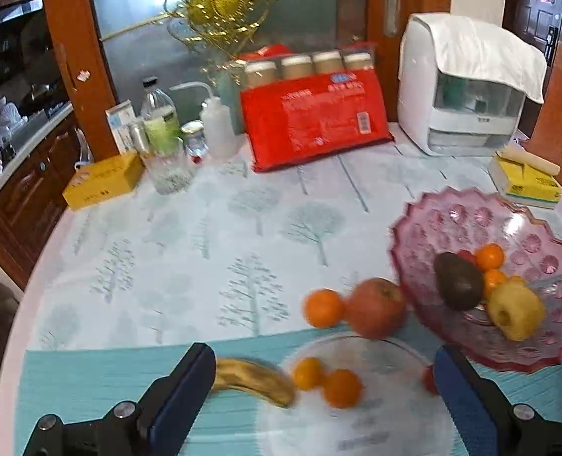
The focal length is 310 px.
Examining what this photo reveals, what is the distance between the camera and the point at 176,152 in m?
0.546

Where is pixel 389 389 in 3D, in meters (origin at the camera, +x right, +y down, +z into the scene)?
(0.109, 0.166, 0.270)

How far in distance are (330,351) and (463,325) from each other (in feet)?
0.517

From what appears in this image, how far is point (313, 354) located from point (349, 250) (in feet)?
0.522

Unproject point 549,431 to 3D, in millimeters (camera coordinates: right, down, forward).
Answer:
(69, 52, 42)

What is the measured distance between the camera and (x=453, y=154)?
0.568 m

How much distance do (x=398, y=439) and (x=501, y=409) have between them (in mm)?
238

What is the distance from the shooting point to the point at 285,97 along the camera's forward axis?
0.501 meters

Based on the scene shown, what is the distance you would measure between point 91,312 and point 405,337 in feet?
1.437

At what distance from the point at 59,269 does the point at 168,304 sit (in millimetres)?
281

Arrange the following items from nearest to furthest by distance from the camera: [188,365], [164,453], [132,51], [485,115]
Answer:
[164,453], [188,365], [485,115], [132,51]

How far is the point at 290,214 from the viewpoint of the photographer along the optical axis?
0.480 meters

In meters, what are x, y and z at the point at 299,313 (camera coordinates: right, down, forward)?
(0.021, 0.100, 0.352)

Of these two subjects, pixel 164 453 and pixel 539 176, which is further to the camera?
pixel 539 176

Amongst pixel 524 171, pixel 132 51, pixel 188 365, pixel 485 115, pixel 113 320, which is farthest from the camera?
pixel 132 51

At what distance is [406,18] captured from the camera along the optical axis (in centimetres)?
52.5

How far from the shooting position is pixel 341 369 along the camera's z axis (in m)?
0.269

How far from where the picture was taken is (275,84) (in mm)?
489

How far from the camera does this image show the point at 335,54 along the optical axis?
51.9 centimetres

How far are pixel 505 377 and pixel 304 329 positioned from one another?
0.249 metres

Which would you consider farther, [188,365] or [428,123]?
[428,123]

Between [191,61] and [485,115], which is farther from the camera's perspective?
[191,61]

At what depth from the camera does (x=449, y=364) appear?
3.37 inches
